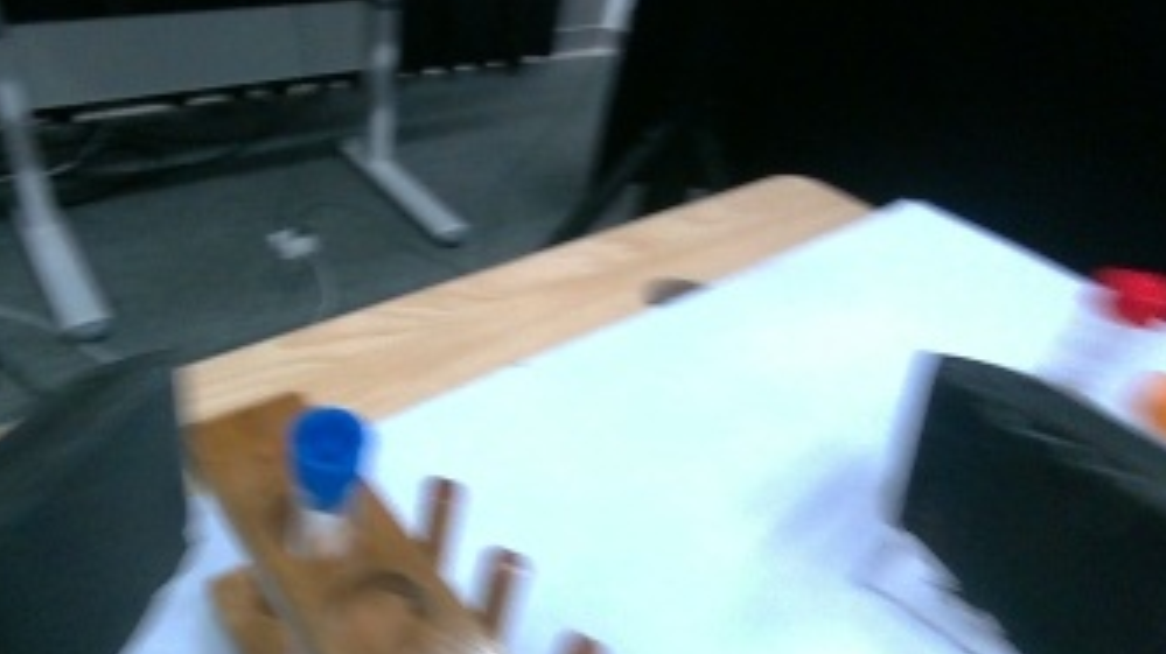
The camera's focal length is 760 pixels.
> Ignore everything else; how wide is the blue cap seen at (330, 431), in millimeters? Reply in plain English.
Side to side, the width of the blue cap seen at (330, 431) is about 13mm.
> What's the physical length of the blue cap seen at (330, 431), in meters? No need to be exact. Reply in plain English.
End to end, the blue cap seen at (330, 431) spans about 0.02m.
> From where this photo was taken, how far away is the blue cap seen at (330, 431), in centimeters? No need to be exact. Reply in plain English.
From the lens, the blue cap seen at (330, 431) is about 16cm away.
